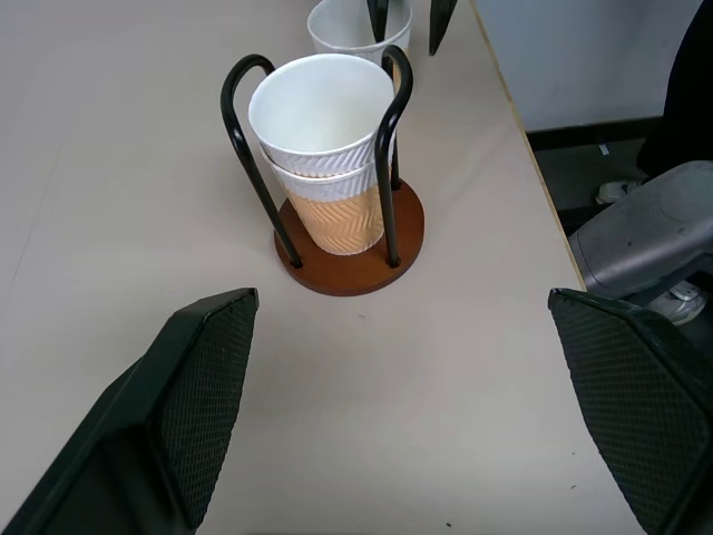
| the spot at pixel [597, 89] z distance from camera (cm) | 99.8 |
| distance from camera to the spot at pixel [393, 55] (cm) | 21.0 |
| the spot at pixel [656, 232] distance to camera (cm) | 40.7 |
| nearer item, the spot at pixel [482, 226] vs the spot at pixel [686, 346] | spot at pixel [686, 346] |
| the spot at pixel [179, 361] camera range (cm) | 6.7 |
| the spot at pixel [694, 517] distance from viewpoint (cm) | 6.2 |
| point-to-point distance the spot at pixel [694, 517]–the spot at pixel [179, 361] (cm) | 7.8 |
